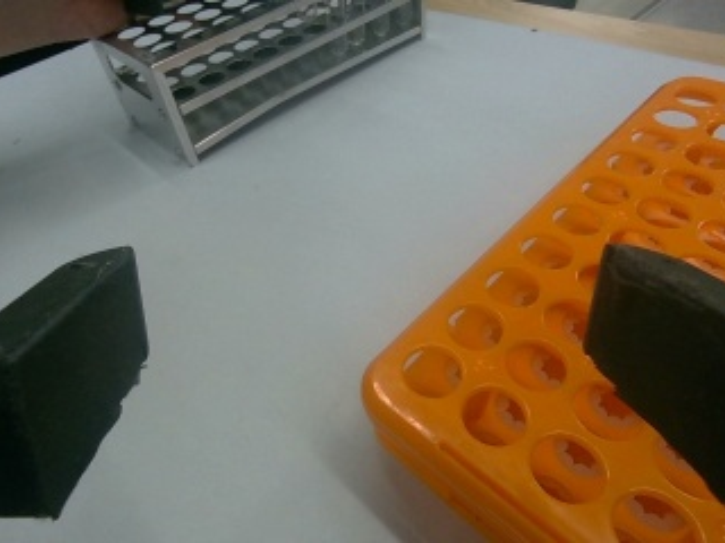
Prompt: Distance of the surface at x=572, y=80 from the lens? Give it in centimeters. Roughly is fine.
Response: About 36 cm.

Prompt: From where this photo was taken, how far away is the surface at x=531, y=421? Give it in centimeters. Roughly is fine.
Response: I'd say 14 cm.

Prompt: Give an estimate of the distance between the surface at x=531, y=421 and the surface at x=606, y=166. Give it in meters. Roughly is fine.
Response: approx 0.13 m

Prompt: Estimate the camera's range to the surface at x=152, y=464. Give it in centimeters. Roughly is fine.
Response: 19 cm or so.

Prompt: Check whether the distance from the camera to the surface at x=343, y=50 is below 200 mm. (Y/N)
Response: N

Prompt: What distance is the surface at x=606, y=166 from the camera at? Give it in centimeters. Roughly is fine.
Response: It's 22 cm away.

